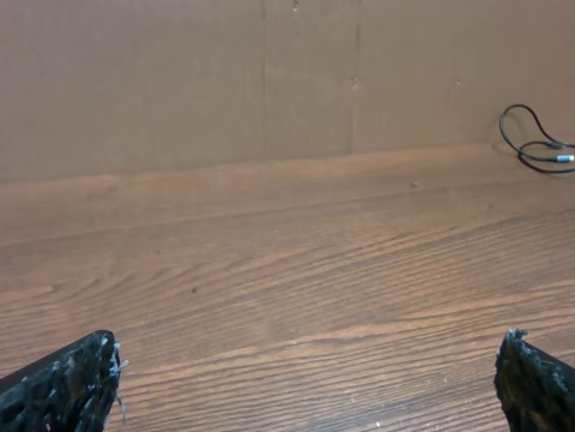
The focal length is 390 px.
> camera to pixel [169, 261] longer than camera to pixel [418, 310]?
Yes.
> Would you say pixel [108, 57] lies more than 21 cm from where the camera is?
Yes.
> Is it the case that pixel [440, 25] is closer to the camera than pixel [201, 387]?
No.
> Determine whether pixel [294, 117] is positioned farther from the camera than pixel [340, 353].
Yes.
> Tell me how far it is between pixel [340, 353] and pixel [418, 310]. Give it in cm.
I'd say 8.8 cm.
